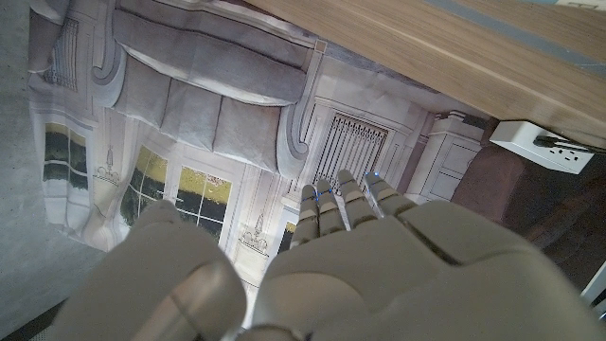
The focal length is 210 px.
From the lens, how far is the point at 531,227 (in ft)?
1.668

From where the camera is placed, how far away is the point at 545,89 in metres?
0.286

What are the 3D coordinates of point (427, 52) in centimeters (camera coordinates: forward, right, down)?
(33.8, 20.5, -18.4)

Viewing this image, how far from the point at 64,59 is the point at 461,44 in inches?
38.75

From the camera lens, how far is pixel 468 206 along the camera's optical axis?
516 mm

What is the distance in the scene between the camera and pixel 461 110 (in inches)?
18.81

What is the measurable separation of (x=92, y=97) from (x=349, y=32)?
0.768 m

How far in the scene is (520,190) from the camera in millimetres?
496

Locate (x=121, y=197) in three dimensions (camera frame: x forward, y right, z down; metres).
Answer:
(0.670, -0.566, 0.059)

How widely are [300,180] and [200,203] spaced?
30.7 centimetres

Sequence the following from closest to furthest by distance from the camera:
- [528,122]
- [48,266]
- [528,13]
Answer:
[528,13] → [528,122] → [48,266]

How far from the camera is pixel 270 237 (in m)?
0.614

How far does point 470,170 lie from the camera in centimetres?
49.9

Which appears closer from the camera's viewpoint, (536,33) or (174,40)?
(536,33)

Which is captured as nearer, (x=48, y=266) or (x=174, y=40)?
(x=174, y=40)

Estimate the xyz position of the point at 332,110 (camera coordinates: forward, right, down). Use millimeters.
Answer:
(526, 83, -154)

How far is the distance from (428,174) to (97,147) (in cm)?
99.5

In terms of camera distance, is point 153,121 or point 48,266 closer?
point 153,121

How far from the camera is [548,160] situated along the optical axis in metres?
0.420

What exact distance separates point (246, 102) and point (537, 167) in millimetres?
703

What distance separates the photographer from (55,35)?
59.9 cm

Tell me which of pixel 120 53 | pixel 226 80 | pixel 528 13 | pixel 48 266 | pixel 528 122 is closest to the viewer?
pixel 528 13

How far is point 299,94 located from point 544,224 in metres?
0.652
